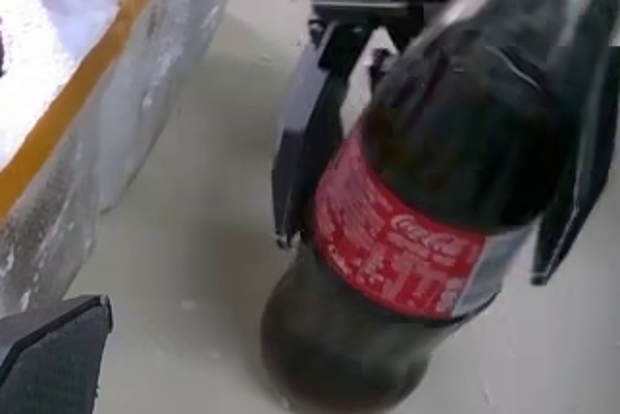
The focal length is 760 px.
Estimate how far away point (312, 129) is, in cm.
20.1
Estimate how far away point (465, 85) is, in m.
0.148
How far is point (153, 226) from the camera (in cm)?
26.2
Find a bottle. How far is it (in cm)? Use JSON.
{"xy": [461, 151], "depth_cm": 15.2}
